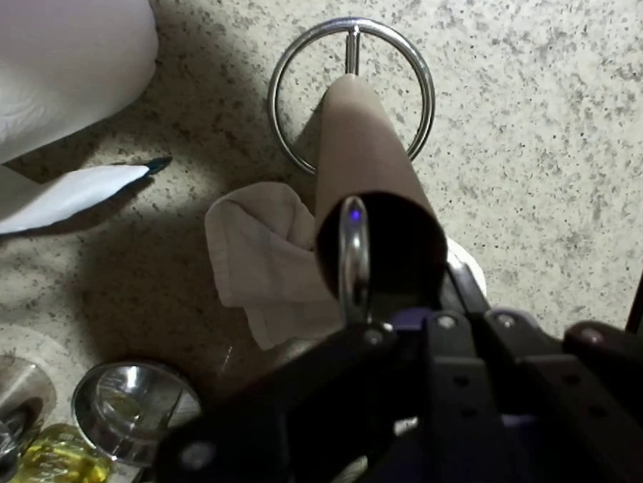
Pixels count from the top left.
The loose sheet seen at (50, 207) and point (302, 362) are 33.2 cm apart.
The straight-line distance between point (153, 154) and point (79, 261) is 12.9 cm.
From where the picture was taken, point (104, 46) is about 32.2 cm away.
A string stretched from point (50, 366) to point (104, 46) would measure 35.7 cm.
From the viewpoint of this photo, the loose sheet seen at (50, 207) is 38.1 cm away.
The scene depth at point (302, 362) is 11.1 cm.
